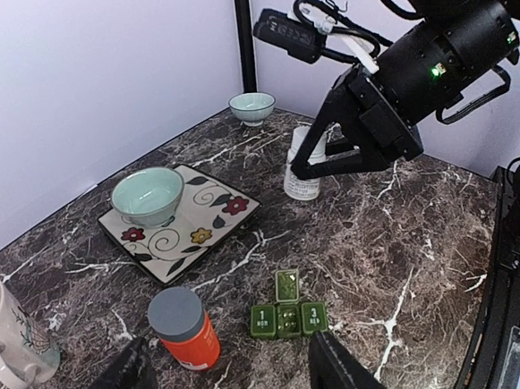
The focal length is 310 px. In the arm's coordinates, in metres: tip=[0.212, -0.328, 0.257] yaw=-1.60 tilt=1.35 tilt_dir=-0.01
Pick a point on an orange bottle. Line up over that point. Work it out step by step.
Orange bottle: at (178, 317)
Where the gripper would land: below the image
Offset right in the image ≈ -0.061 m
Offset up in the image ≈ 0.091 m
Image right, in the arm's axes = (cos(yaw), sin(yaw)) = (cos(-1.60), sin(-1.60)) = (-0.029, -1.000)
Image up, in the arm's axes = (-sin(yaw), cos(yaw)) = (1.000, -0.029)
Move = offset right · image right + offset up · image up = -0.061 · (-0.029, -1.000) + 0.091 · (1.000, -0.029) = (0.093, 0.058) m
New position = tip + move = (0.212, -0.328) + (0.093, 0.058) = (0.305, -0.270) m
Distance to move = √(0.093² + 0.058²) = 0.110 m
Lined up already (within 0.02 m)? 0.110 ≥ 0.02, so no
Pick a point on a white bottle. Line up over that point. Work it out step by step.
White bottle: at (300, 190)
Where the gripper would land: below the image
Offset right in the image ≈ 0.055 m
Offset up in the image ≈ 0.167 m
Image right, in the arm's axes = (cos(yaw), sin(yaw)) = (cos(-1.60), sin(-1.60)) = (-0.029, -1.000)
Image up, in the arm's axes = (-sin(yaw), cos(yaw)) = (1.000, -0.029)
Move = offset right · image right + offset up · image up = 0.055 · (-0.029, -1.000) + 0.167 · (1.000, -0.029) = (0.165, -0.060) m
New position = tip + move = (0.212, -0.328) + (0.165, -0.060) = (0.377, -0.388) m
Distance to move = √(0.165² + (-0.060)²) = 0.176 m
Lined up already (within 0.02 m)? 0.176 ≥ 0.02, so no
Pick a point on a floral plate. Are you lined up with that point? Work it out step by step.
Floral plate: at (212, 208)
Where the gripper would land: below the image
Offset right in the image ≈ -0.051 m
Offset up in the image ≈ 0.344 m
Image right, in the arm's axes = (cos(yaw), sin(yaw)) = (cos(-1.60), sin(-1.60)) = (-0.029, -1.000)
Image up, in the arm's axes = (-sin(yaw), cos(yaw)) = (1.000, -0.029)
Move = offset right · image right + offset up · image up = -0.051 · (-0.029, -1.000) + 0.344 · (1.000, -0.029) = (0.345, 0.041) m
New position = tip + move = (0.212, -0.328) + (0.345, 0.041) = (0.557, -0.287) m
Distance to move = √(0.345² + 0.041²) = 0.347 m
Lined up (within 0.02 m)? 0.347 ≥ 0.02, so no
